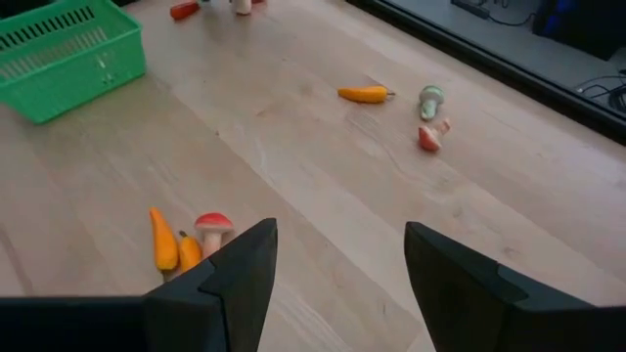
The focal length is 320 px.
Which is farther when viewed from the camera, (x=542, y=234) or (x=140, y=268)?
(x=542, y=234)

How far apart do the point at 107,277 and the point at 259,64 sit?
28.1 cm

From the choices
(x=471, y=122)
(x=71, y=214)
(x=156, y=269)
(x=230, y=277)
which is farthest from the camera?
(x=471, y=122)

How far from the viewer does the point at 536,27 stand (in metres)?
1.983

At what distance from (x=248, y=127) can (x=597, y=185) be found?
1.137 ft

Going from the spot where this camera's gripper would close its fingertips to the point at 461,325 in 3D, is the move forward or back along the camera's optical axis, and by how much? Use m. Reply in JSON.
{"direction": "back", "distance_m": 0.036}

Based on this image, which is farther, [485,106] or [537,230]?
[485,106]

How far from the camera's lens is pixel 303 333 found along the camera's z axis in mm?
222

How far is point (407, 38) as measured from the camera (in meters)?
0.434

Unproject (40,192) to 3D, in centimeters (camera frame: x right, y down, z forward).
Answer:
(-24.6, 1.3, 28.1)

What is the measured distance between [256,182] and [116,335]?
26.0cm

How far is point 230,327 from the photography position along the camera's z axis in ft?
0.204

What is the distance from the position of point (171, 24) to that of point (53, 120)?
201mm

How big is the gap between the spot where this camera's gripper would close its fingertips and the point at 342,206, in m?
0.173

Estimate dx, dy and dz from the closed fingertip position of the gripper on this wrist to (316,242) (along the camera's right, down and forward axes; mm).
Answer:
(-9, 34, 153)

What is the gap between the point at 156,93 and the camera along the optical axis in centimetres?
35.8

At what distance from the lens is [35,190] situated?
0.282 metres

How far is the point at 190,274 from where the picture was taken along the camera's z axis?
6.6 centimetres

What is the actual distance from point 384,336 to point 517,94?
0.323 metres

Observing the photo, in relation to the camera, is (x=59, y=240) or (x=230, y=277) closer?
(x=230, y=277)

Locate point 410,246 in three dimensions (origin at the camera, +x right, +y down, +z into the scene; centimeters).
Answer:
(3.0, 2.2, 10.0)

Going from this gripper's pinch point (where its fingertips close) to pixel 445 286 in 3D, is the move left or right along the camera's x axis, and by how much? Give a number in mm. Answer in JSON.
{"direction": "right", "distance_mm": 22}

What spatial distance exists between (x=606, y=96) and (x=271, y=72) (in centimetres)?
204.8

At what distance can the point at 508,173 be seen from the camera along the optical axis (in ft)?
1.009

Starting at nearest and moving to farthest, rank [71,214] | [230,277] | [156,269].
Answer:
[230,277] → [156,269] → [71,214]

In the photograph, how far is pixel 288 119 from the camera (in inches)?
13.38

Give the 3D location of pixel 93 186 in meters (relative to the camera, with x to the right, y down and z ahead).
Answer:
(-0.202, 0.007, 0.286)
